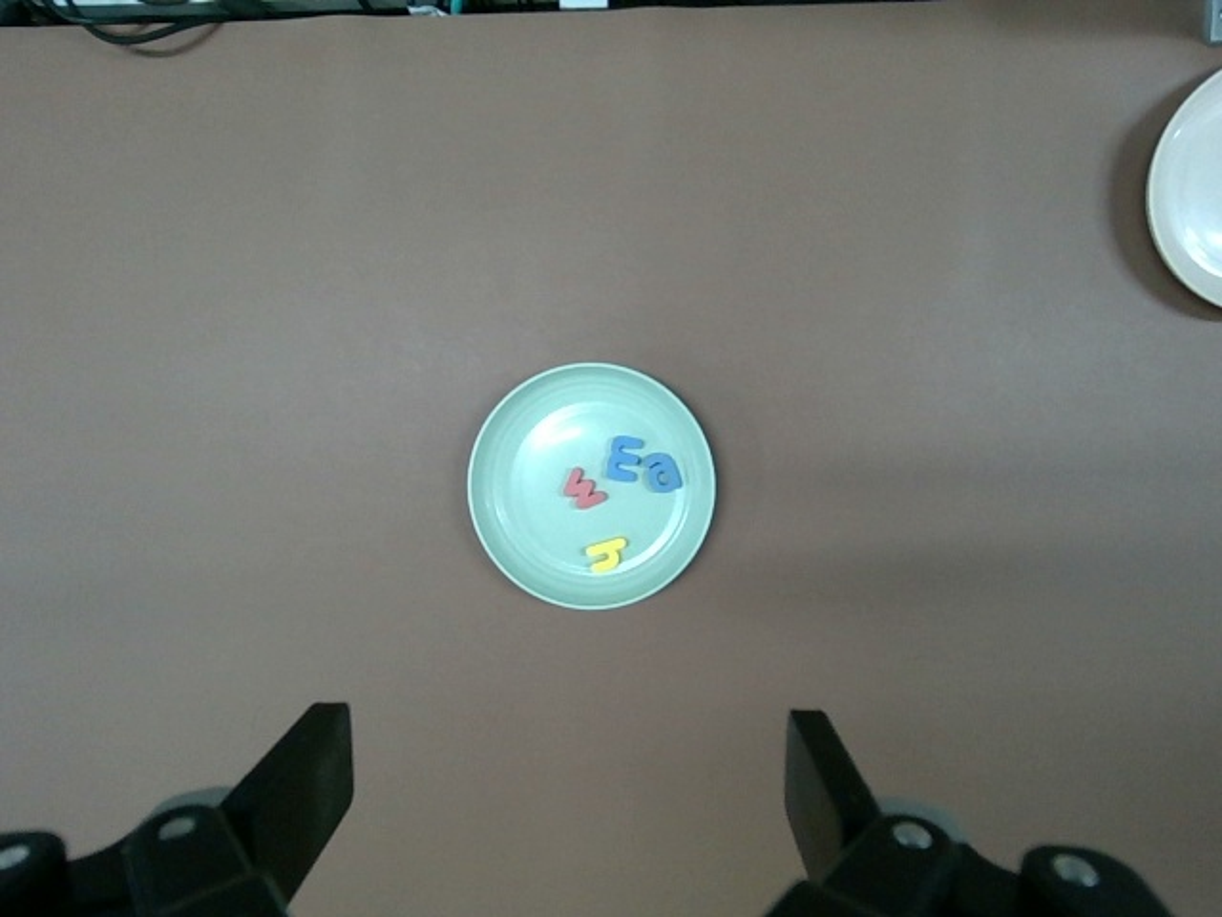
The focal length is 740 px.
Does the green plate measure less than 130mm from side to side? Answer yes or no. No
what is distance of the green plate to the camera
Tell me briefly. Relative to the camera, the green plate sits at a depth of 618mm.
